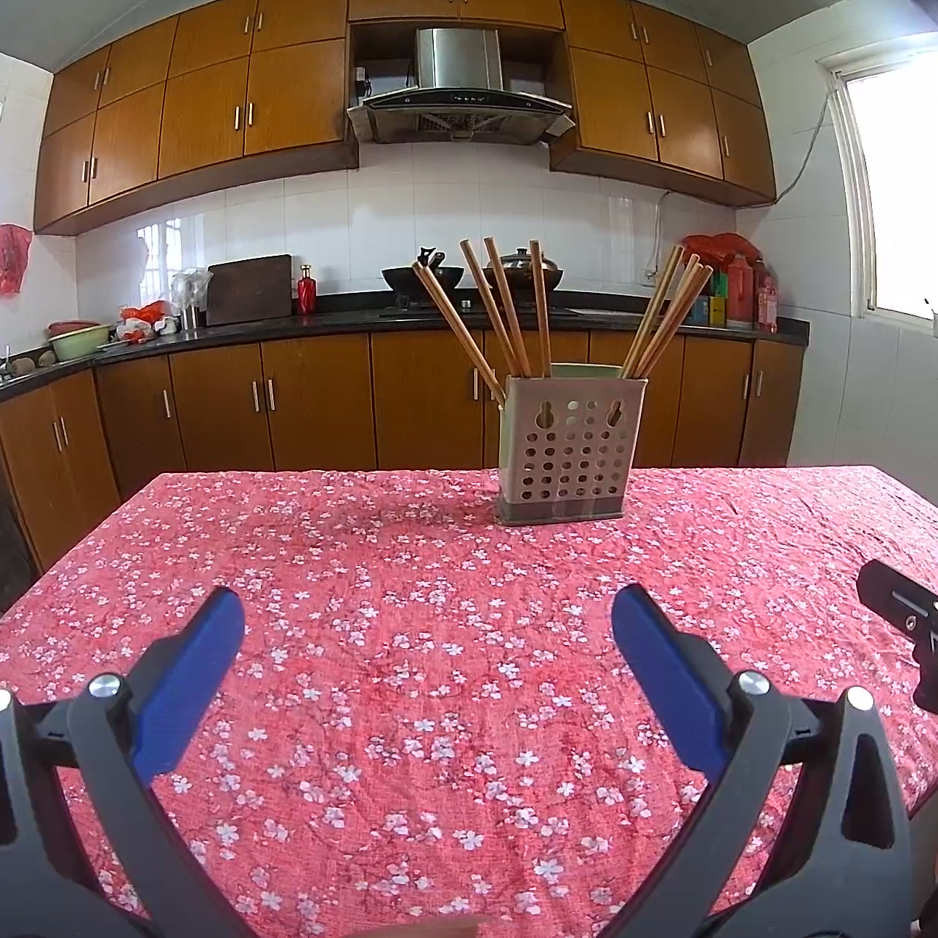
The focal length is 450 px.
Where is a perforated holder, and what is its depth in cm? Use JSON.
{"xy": [567, 428], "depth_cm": 37.4}
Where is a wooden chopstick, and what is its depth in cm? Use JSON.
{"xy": [490, 375], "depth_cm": 36.5}
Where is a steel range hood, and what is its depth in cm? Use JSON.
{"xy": [461, 99], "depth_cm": 118.4}
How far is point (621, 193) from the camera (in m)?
1.689
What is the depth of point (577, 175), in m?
1.662
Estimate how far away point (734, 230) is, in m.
1.728
